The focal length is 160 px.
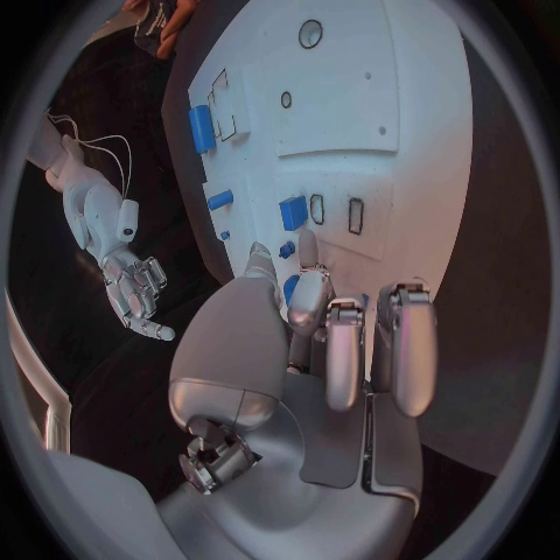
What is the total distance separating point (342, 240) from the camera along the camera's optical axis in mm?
138

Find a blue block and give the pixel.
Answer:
(293, 212)

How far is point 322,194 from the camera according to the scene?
0.130 metres

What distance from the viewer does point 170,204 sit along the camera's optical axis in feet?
2.395

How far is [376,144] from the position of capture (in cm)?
8.1

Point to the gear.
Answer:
[289, 288]

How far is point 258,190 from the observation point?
19.5cm

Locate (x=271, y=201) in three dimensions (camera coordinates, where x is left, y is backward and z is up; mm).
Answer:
(15, -188, 79)

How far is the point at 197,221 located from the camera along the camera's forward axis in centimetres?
44.6

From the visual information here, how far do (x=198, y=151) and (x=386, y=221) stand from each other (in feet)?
0.877

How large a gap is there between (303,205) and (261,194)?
76mm

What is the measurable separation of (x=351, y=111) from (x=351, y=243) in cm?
8.6

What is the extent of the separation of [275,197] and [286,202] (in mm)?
54

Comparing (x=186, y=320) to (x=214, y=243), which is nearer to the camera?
(x=214, y=243)

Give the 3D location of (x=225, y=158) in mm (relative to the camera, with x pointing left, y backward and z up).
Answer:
(89, -211, 153)

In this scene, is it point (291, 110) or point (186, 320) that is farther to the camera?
point (186, 320)

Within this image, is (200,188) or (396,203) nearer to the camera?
(396,203)

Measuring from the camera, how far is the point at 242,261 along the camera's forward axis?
1.003 ft

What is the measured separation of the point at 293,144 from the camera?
0.124m
